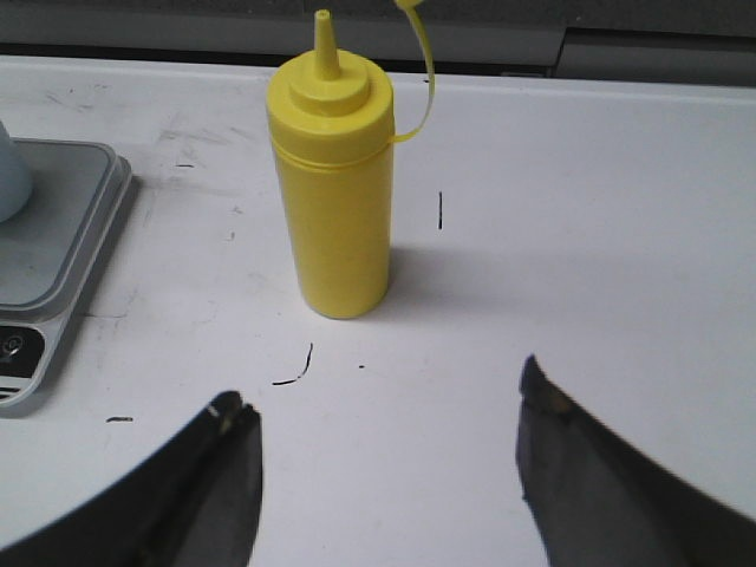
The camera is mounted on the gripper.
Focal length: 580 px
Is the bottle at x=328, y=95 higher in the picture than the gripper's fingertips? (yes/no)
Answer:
yes
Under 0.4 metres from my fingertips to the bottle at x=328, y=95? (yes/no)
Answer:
yes
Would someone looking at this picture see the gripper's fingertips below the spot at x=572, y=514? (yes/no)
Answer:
no
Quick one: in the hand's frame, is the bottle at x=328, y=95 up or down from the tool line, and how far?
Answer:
0.053 metres up
